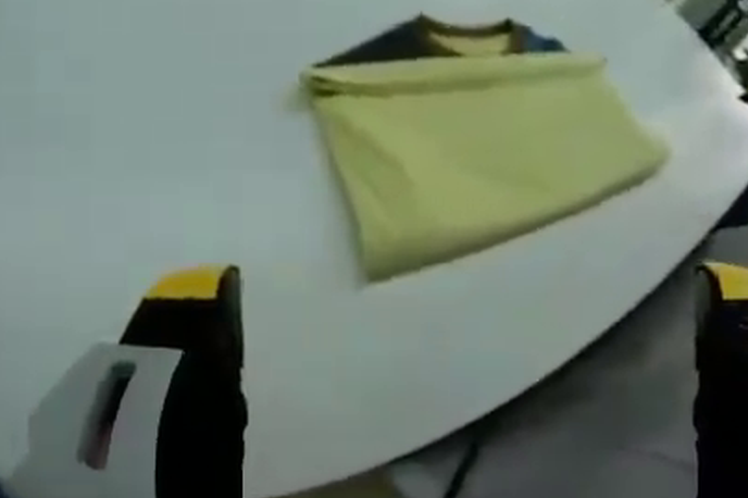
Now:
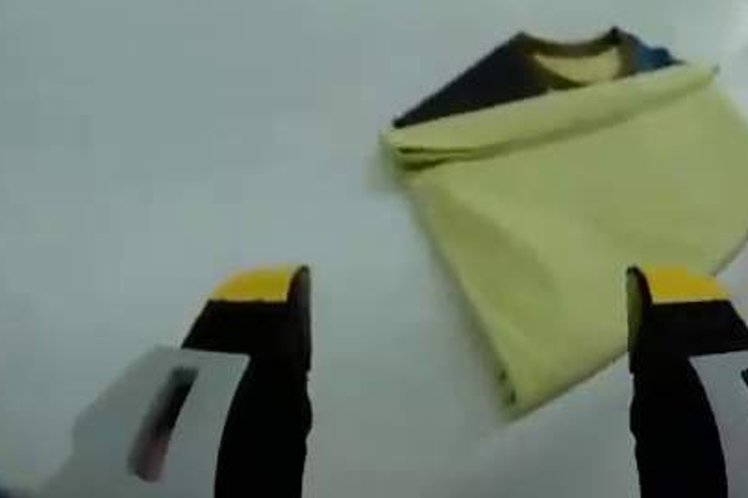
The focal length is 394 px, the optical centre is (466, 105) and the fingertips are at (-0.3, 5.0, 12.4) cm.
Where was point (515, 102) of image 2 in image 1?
[404, 61]
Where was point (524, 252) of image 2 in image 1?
[400, 171]
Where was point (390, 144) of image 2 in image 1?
[306, 75]
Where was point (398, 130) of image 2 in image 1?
[314, 69]
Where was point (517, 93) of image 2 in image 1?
[408, 55]
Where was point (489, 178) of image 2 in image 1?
[379, 112]
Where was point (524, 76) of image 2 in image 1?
[418, 46]
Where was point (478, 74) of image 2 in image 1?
[380, 41]
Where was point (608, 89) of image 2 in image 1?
[487, 61]
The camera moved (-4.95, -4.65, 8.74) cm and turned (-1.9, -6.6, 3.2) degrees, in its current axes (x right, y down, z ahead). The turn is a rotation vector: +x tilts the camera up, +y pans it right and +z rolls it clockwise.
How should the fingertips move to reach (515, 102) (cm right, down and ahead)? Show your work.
Match in image 1: (404, 61)
Lens distortion: small
Without the rotation = (404, 61) rotated by (1.9, 6.6, -3.2) degrees = (447, 51)
Parallax in x = 447 - 515 = -68 px
Pixels from centre = 447 - 466 = -19 px
Depth = (focal length * move right - pixels from centre * move ahead) / parallax = (394 * (-4.95) - (-19) * 8.74) / (-68) = (-1950.3 - (-166.06)) / (-68) = -1784.24 / (-68) = 26.2 cm
Right of the camera = (x - centre x) * depth / focal length = (515 - 466) * 26.2 / 394 = 3.3 cm
Down from the camera = (y - centre y) * depth / focal length = (102 - 105) * 26.2 / 394 = -0.2 cm
Offset = (right, down, depth) - fingertips = (3.3, -0.2, 26.2) - (-0.3, 5.0, 12.4) = (3.6, -5.2, 13.8) cm
If I closed now, would that point be between the fingertips? no
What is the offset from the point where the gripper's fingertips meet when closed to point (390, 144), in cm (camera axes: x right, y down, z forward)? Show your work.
Match in image 1: (306, 75)
Lens distortion: small
Without the rotation = (306, 75) rotated by (1.9, 6.6, -3.2) degrees = (355, 71)
Parallax in y = 71 - 144 = -73 px
Pixels from centre = 71 - 105 = -34 px
Depth = (focal length * move down - pixels from centre * move ahead) / parallax = (394 * (-4.65) - (-34) * 8.74) / (-73) = (-1832.1 - (-297.16)) / (-73) = -1534.94 / (-73) = 21.0 cm
Right of the camera = (x - centre x) * depth / focal length = (390 - 466) * 21.0 / 394 = -4.1 cm
Down from the camera = (y - centre y) * depth / focal length = (144 - 105) * 21.0 / 394 = 2.1 cm
Offset = (right, down, depth) - fingertips = (-4.1, 2.1, 21.0) - (-0.3, 5.0, 12.4) = (-3.8, -2.9, 8.6) cm
If I closed now, would that point be between the fingertips? no
